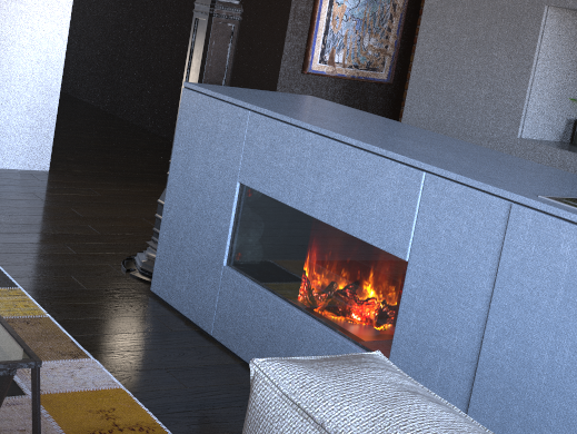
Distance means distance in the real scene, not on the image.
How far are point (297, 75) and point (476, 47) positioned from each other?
1394 millimetres

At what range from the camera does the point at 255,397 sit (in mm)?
1508

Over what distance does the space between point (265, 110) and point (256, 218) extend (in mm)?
362

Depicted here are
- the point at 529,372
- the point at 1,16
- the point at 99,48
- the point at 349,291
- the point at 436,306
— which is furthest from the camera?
the point at 99,48

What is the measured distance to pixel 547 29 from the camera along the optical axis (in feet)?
17.2

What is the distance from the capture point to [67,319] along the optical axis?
135 inches

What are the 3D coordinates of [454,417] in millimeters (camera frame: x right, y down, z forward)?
(235, 284, 1435)

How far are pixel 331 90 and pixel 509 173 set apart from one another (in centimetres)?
411

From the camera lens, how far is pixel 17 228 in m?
4.42

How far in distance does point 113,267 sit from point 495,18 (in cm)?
268

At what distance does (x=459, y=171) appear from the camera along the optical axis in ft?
8.46

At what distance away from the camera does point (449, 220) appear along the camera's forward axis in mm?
2553

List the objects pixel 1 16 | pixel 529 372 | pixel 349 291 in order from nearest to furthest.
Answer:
1. pixel 529 372
2. pixel 349 291
3. pixel 1 16

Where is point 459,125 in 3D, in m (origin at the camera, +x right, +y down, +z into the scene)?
(0.99, -0.53, 5.71)

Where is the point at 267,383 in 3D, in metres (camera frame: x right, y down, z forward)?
(-0.03, 0.25, 1.51)

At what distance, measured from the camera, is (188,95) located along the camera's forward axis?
366 cm

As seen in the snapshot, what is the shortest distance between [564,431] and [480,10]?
12.3ft

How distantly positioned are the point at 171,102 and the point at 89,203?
2.65m

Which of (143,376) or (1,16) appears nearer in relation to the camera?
(143,376)

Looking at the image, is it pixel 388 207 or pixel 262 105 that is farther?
pixel 262 105

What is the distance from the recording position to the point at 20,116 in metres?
5.57

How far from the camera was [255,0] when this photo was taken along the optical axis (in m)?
6.74

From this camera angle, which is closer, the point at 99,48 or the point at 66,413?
the point at 66,413
